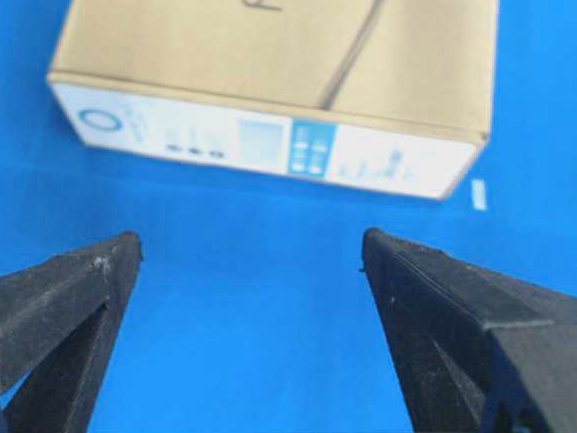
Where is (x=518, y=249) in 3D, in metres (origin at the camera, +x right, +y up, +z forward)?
(0.123, -0.018, 0.344)

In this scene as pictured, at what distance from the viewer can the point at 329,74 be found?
0.933 ft

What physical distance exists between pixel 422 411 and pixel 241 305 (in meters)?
0.21

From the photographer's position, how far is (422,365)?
13.0cm

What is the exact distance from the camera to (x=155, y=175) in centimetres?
35.5

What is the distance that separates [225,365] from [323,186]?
0.11 metres

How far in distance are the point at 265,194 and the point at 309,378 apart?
4.05 inches

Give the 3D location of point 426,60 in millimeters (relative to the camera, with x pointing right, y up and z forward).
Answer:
(62, 71, 289)

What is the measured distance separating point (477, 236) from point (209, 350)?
15.6 centimetres

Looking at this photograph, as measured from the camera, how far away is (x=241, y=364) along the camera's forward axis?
321mm

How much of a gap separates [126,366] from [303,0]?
19.9 centimetres

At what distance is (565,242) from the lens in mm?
346

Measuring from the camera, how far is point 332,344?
32.6 centimetres

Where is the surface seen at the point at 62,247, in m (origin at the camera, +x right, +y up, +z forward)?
(-0.121, -0.017, 0.336)

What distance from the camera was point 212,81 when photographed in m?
0.28

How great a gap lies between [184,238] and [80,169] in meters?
0.07

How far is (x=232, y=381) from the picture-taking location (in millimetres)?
318

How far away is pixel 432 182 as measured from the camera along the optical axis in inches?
12.86
